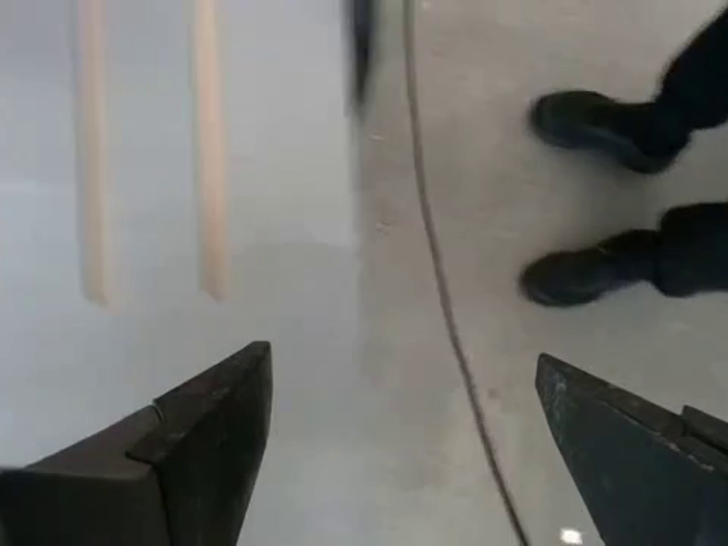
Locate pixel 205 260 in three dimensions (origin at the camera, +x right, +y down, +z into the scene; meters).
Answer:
(-0.047, -0.004, 0.145)

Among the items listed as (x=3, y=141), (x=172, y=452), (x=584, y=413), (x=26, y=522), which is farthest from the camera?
(x=3, y=141)

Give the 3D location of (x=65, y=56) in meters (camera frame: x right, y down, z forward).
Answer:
(-0.086, -0.062, 0.139)

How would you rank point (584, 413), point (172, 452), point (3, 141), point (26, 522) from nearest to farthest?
point (26, 522)
point (172, 452)
point (584, 413)
point (3, 141)

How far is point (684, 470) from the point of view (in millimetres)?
63

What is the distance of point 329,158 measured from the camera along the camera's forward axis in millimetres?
155

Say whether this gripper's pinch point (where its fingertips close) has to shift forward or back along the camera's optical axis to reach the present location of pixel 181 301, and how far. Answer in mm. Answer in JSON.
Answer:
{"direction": "forward", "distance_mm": 34}

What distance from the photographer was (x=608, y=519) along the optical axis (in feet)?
0.264

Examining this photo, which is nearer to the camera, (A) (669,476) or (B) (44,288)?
(A) (669,476)

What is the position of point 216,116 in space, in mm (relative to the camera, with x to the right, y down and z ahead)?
(-44, -47, 146)

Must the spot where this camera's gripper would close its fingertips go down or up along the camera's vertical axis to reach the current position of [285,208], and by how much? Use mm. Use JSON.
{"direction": "up", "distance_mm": 40}

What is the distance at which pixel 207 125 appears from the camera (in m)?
0.145

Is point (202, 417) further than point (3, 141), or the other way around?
point (3, 141)

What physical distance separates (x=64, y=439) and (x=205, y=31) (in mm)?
128

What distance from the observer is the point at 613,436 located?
0.078 m

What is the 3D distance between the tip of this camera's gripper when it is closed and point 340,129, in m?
0.082

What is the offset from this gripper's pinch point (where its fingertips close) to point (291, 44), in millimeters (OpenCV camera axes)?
(-30, -90, 41)

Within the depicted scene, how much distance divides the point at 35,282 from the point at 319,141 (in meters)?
0.093

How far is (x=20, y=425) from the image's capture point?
0.140 m

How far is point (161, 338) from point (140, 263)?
23mm

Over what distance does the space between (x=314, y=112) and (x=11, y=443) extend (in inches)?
5.28

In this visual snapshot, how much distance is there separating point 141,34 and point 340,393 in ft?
0.410

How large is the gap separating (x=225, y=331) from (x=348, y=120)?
0.250ft

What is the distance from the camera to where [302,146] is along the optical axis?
0.152 m

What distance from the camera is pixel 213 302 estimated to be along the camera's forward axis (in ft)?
0.479

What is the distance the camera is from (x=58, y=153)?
0.139 meters

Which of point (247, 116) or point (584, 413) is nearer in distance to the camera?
point (584, 413)
